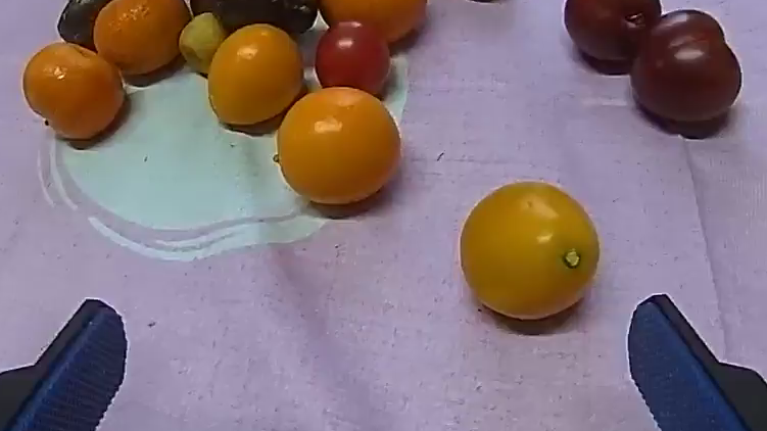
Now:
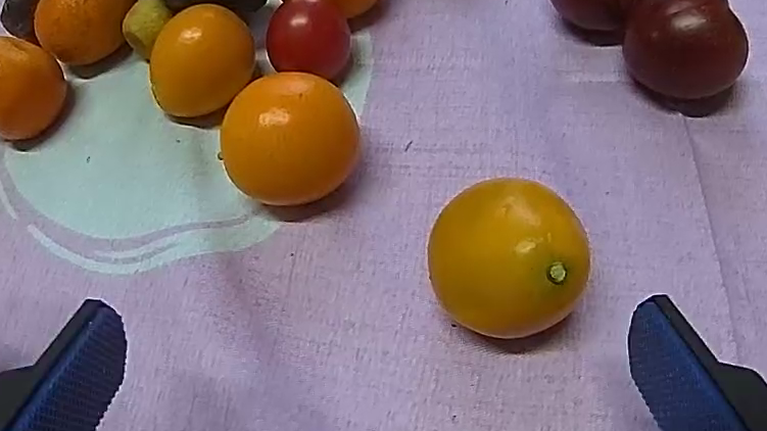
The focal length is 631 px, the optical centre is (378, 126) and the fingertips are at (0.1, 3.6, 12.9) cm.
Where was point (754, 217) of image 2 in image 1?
[744, 224]
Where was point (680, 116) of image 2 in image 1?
[679, 137]
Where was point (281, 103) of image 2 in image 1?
[334, 113]
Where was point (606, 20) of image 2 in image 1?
[617, 52]
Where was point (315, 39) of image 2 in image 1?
[359, 59]
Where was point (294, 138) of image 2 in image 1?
[343, 144]
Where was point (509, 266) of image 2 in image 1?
[531, 252]
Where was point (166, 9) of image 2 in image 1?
[222, 27]
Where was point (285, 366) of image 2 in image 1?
[332, 341]
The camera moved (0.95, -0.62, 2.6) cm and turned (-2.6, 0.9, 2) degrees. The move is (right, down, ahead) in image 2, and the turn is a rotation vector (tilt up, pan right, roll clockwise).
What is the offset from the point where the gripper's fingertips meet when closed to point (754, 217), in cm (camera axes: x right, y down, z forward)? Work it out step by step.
Match in image 1: (744, 224)
Lens distortion: noticeable, but triangulation still works here
With the camera's turn undone = (744, 224) rotated by (2.6, -0.9, -2) degrees = (732, 182)
Shift in y = 182 - 217 = -35 px
Pixels from centre = 182 - 126 = 56 px
Depth = (focal length * move down - pixels from centre * move ahead) / shift = (631 * (-0.62) - 56 * 2.6) / (-35) = (-391.22 - 145.6) / (-35) = -536.82 / (-35) = 15.3 cm
Right of the camera: about 10.5 cm
Down from the camera: about 2.5 cm
Offset = (right, down, depth) - fingertips = (10.5, 2.5, 15.3) - (0.1, 3.6, 12.9) = (10.4, -1.1, 2.4) cm
Between the fingers? no
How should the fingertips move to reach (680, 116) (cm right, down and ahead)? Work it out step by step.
Match in image 1: (679, 137)
Lens distortion: noticeable, but triangulation still works here
With the camera's turn undone = (679, 137) rotated by (2.6, -0.9, -2) degrees = (667, 98)
Shift in y = 98 - 116 = -18 px
Pixels from centre = 98 - 126 = -28 px
Depth = (focal length * move down - pixels from centre * move ahead) / shift = (631 * (-0.62) - (-28) * 2.6) / (-18) = (-391.22 - (-72.8)) / (-18) = -318.42 / (-18) = 17.7 cm
Right of the camera: about 9.2 cm
Down from the camera: about -0.3 cm
Offset = (right, down, depth) - fingertips = (9.2, -0.3, 17.7) - (0.1, 3.6, 12.9) = (9.1, -3.9, 4.8) cm
Between the fingers? no
